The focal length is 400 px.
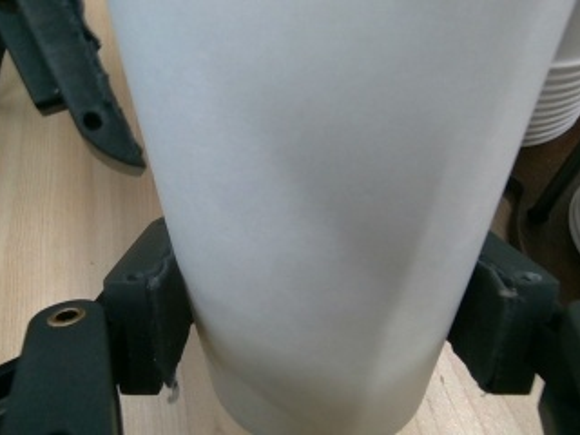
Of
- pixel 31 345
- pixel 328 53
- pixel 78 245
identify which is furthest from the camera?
pixel 78 245

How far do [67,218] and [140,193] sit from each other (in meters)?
0.046

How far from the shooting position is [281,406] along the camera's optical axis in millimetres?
79

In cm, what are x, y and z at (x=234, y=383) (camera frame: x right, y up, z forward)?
(-1.2, -3.5, 8.2)

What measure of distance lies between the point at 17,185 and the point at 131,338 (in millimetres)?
241

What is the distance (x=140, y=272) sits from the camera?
0.231ft

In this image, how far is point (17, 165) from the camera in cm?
26.3

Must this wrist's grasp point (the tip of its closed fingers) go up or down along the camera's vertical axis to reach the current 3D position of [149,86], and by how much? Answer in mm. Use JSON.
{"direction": "up", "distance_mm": 22}

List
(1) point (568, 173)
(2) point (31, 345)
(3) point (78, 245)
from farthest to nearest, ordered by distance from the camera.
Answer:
(3) point (78, 245), (1) point (568, 173), (2) point (31, 345)

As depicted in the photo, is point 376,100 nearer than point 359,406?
Yes

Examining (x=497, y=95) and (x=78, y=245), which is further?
(x=78, y=245)

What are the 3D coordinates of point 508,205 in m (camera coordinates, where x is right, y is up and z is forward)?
(0.109, 0.006, 0.200)

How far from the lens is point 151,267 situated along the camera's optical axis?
0.237ft

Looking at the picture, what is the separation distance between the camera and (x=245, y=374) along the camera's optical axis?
0.077 meters

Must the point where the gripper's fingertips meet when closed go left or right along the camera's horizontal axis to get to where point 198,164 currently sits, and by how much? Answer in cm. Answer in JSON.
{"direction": "left", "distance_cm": 1.7}

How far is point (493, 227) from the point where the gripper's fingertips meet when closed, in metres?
0.125

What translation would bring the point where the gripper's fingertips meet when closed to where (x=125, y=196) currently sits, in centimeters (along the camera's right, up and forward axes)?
(-10.5, 1.9, 12.2)

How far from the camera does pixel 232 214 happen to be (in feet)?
0.171

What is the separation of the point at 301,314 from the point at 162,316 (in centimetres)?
2.7

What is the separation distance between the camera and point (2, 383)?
0.063 metres

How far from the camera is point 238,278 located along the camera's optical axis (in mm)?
60

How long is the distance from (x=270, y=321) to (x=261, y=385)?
21 mm

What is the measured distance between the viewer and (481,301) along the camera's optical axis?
76 millimetres

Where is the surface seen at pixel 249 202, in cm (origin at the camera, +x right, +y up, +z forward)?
(-0.5, 0.2, 5.0)

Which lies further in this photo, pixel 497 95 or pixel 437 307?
pixel 437 307

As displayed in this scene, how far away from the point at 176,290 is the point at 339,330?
33 mm
